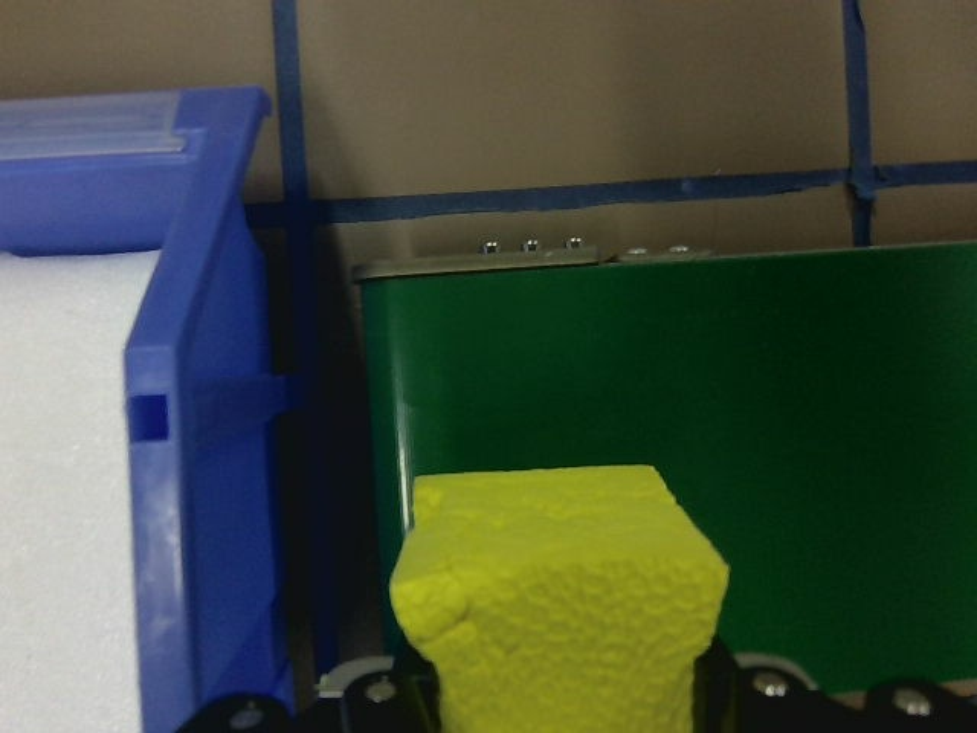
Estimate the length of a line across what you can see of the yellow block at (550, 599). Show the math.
Actual size ≈ 5.8 cm
Endpoints: (391, 599), (724, 599)
Size in the image = 724 − 391 = 333 px
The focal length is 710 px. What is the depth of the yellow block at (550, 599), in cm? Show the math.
Depth = focal length × actual size ÷ size in the image = 710 × 5.8 ÷ 333 = 12.4 cm
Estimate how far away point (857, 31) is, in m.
0.291
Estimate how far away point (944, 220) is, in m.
0.302
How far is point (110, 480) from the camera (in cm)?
27.0
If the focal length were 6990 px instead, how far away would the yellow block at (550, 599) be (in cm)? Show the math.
Depth = focal length × actual size ÷ size in the image = 6990 × 5.8 ÷ 333 = 121.7 cm
